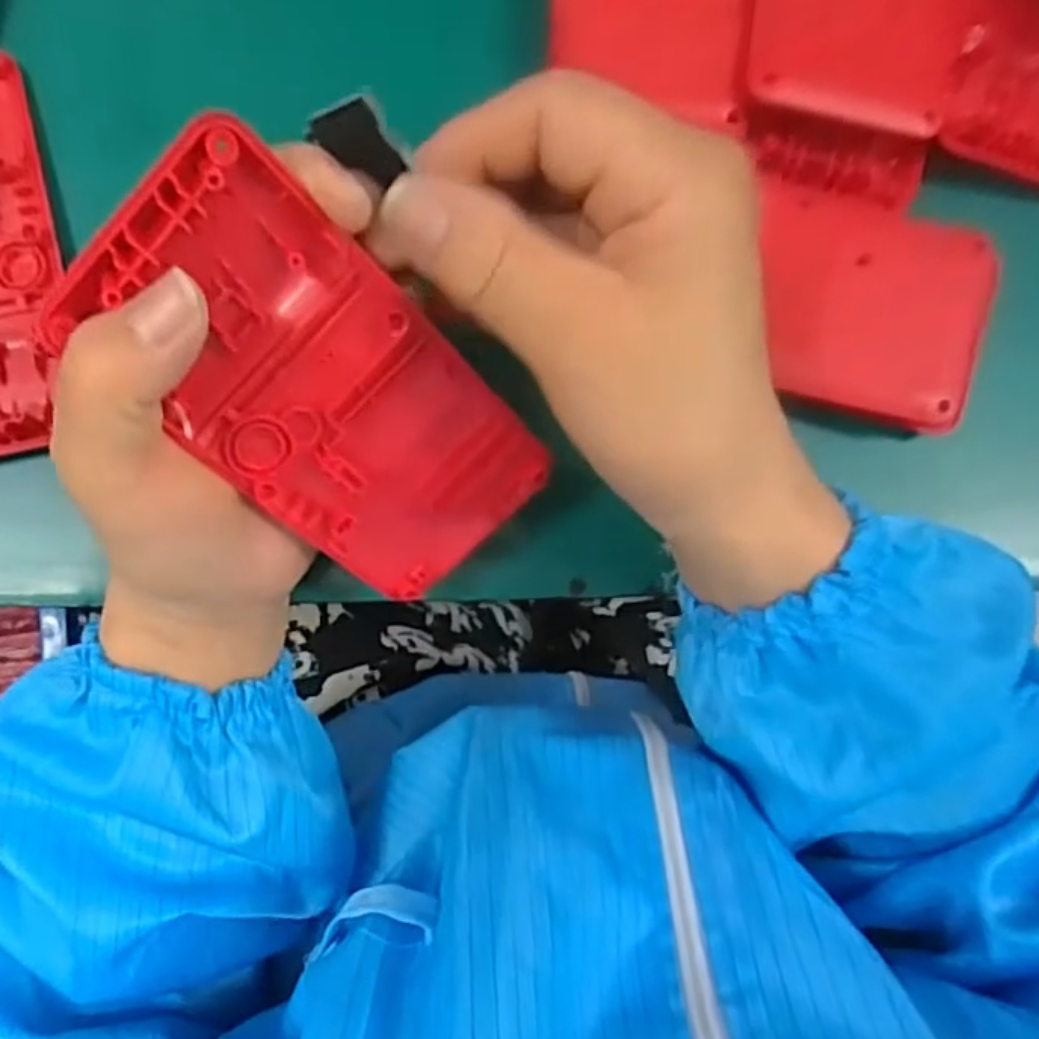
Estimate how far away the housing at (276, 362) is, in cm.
20.9
